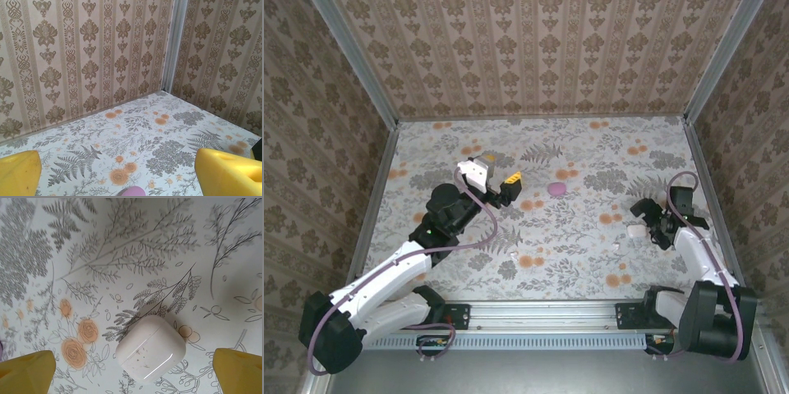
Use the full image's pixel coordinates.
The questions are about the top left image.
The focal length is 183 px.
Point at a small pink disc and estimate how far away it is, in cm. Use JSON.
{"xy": [132, 194], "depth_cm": 37.2}
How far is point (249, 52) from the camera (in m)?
0.62
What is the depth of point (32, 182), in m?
0.09
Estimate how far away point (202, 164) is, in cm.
8.4
